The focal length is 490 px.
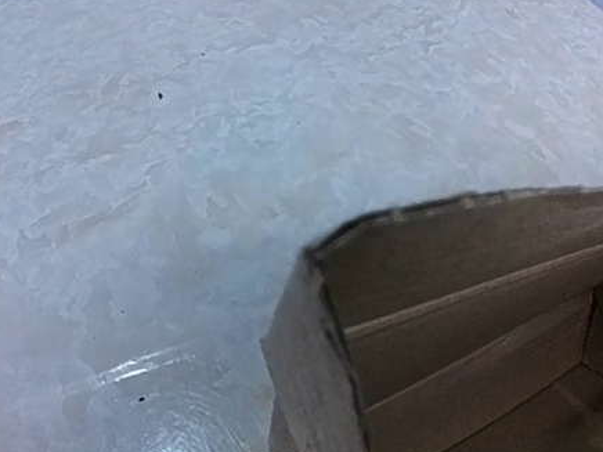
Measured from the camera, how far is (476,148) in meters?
0.309

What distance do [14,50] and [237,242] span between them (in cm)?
27.0

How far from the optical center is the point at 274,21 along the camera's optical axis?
0.374 metres

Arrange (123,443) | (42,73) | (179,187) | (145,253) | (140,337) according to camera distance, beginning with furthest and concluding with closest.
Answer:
(42,73) → (179,187) → (145,253) → (140,337) → (123,443)

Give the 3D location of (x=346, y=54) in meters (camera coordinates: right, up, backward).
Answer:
(0.033, 0.130, -0.354)

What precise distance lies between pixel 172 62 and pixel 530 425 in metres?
0.322

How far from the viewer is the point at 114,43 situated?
0.345m

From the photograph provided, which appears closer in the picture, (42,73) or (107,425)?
(107,425)

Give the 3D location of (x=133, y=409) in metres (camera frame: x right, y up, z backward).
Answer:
(-0.075, -0.080, -0.197)

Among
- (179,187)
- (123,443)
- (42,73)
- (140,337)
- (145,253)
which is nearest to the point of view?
(123,443)

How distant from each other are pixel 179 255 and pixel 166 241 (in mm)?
11

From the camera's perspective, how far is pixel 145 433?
192 mm

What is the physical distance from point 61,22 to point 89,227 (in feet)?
0.743

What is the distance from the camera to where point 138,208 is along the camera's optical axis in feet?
0.849

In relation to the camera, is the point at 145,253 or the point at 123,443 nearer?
the point at 123,443

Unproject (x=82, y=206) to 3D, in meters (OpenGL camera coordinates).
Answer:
(-0.123, 0.011, -0.257)

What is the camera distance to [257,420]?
200 mm

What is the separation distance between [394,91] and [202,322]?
211 mm

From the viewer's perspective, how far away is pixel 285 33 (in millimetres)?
365

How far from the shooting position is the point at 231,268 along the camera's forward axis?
242mm

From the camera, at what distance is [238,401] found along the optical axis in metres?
0.204

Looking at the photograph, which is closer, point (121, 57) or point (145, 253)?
point (145, 253)

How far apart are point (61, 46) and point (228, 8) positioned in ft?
0.464
